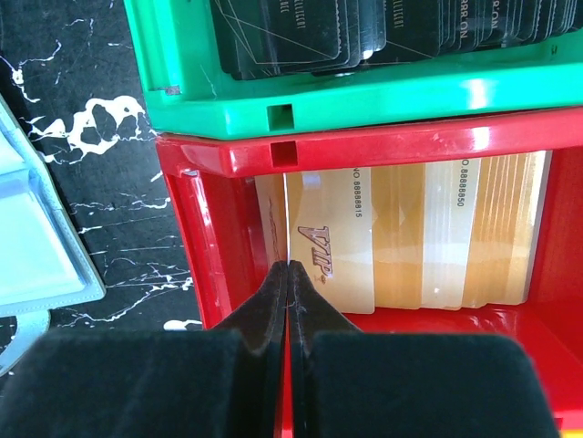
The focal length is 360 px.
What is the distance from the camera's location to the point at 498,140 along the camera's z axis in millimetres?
94

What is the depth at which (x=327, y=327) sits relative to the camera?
0.081 metres

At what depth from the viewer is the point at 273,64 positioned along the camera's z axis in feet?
0.502

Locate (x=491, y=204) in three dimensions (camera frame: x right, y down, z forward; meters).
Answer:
(0.091, -0.008, 0.162)

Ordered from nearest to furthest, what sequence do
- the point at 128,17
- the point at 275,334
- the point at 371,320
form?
the point at 275,334 → the point at 128,17 → the point at 371,320

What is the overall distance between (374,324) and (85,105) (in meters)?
0.182

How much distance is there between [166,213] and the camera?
0.192 meters

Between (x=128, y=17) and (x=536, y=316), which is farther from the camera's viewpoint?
(x=536, y=316)

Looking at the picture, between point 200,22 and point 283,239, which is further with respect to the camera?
point 283,239

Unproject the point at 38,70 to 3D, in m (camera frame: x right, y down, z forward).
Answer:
(-0.120, -0.072, 0.167)

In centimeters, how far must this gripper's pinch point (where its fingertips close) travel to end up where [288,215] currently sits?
3.7

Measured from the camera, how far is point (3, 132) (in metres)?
0.168

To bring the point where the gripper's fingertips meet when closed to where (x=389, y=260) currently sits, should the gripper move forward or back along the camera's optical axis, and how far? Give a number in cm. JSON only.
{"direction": "forward", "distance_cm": 2.7}

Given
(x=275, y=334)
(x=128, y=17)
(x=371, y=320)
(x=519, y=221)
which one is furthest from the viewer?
(x=371, y=320)

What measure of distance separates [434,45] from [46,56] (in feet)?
0.564

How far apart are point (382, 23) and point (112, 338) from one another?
148 mm

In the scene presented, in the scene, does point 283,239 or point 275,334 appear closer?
point 275,334

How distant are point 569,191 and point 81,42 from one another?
0.227m

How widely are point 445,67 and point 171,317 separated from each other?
19.5 centimetres

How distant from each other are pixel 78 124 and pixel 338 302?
160 millimetres

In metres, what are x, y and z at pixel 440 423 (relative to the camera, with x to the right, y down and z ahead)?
(0.012, 0.016, 0.028)

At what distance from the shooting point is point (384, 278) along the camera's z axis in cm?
18.1

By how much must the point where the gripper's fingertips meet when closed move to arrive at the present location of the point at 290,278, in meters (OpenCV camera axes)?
(0.001, -0.001, -0.028)

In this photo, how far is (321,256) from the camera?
0.183m

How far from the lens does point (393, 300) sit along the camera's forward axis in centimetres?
18.6

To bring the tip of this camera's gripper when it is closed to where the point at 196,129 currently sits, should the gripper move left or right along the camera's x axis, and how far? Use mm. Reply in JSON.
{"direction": "left", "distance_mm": 28}

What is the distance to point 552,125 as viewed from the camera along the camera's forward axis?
92 millimetres
